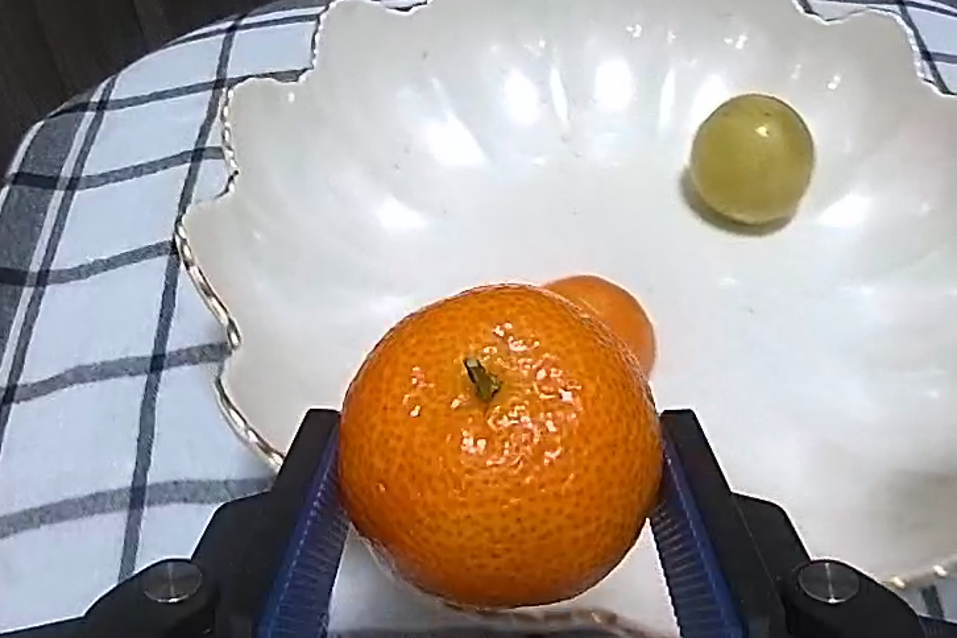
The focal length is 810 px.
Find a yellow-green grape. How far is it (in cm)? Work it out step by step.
Location: (753, 156)
Opposite edges: (739, 224), (764, 96)
Size in pixels = √((764 − 739)² + (224 − 96)²) = 130 px
True size ≈ 4.7 cm
Distance from the camera = focal length × true size / size in pixels = 810 × 4.7 / 130 = 29.3 cm
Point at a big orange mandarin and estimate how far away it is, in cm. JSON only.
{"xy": [496, 423], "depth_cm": 9.5}
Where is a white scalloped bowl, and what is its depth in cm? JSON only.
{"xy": [870, 359], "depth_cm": 25.4}
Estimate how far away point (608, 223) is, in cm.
30.3
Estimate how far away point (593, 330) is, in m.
0.110
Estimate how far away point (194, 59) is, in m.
0.386
